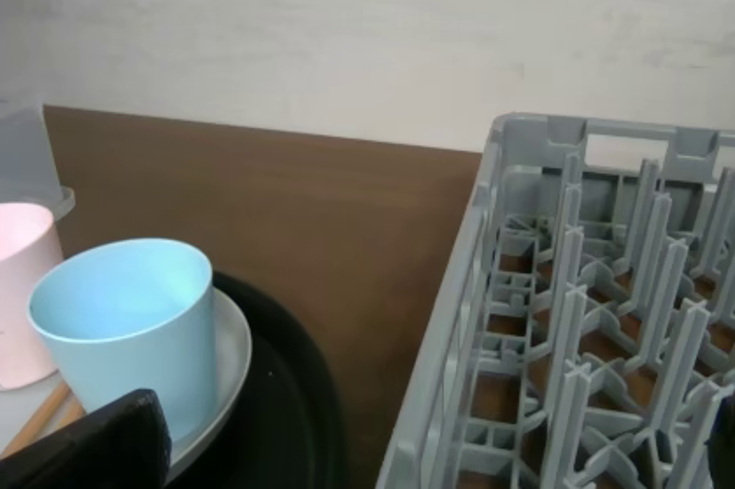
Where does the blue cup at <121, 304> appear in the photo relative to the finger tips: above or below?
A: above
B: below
A
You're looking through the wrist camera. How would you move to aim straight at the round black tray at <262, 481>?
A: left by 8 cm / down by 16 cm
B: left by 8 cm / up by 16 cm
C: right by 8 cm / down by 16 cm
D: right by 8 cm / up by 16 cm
A
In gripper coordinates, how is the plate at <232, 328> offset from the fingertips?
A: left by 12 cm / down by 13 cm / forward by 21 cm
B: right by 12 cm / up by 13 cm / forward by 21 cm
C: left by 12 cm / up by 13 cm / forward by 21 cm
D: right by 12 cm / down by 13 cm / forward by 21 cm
A
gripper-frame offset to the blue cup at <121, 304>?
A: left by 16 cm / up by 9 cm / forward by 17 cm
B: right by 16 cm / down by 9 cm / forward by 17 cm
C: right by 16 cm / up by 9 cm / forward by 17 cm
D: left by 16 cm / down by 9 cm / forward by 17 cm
D
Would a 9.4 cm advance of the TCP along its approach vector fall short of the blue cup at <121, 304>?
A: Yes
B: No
A
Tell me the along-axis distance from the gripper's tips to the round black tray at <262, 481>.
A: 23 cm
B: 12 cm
B
